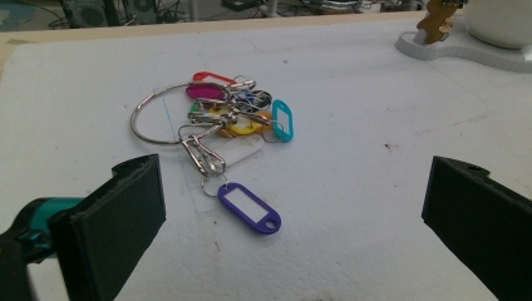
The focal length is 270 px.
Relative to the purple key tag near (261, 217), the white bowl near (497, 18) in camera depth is farther.
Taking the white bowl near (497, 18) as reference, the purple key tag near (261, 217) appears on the left side in the photo.
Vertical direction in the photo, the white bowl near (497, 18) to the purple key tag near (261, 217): down.
